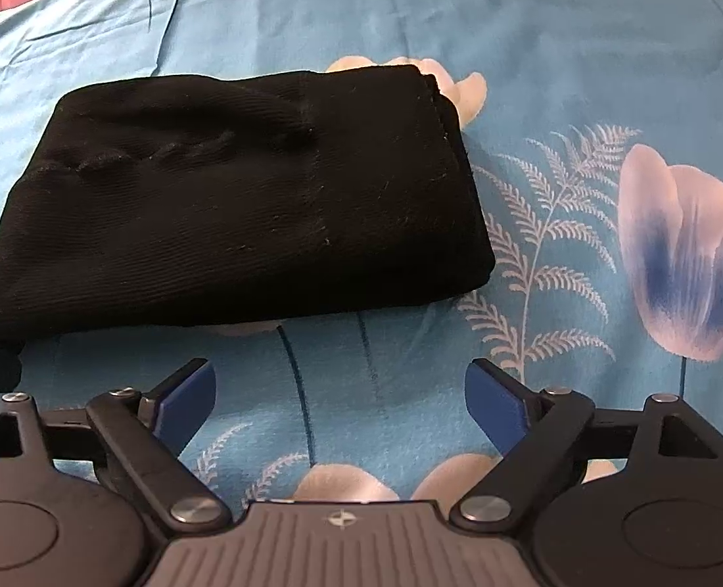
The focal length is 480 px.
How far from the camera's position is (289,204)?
219mm

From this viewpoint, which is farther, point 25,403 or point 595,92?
point 595,92

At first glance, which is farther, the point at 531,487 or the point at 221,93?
the point at 221,93

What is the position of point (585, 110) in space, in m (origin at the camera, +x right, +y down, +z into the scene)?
(0.160, -0.125, 0.303)

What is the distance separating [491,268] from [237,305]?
117mm

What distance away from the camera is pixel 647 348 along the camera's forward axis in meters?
0.214

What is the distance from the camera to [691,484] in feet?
0.187

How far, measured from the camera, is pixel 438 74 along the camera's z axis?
0.330 meters

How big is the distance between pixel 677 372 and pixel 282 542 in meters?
0.222

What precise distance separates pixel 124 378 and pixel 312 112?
0.561ft

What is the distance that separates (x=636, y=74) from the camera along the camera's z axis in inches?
12.64

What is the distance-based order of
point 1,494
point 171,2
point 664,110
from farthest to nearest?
point 171,2, point 664,110, point 1,494

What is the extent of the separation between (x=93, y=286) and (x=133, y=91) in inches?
5.44

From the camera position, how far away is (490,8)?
0.372 m

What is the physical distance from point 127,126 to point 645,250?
31.2 cm

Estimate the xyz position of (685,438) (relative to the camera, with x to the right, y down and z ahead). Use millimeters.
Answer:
(60, 28, 74)

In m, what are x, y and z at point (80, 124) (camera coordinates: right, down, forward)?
(-0.176, -0.103, 0.259)

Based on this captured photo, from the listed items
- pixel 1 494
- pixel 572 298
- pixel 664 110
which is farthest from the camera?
pixel 664 110

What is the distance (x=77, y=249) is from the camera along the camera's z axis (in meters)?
0.221

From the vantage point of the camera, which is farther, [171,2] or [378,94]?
[171,2]

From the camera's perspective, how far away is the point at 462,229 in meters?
0.207

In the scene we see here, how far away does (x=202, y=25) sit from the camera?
1.328 ft

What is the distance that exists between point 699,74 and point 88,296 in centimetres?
47.2
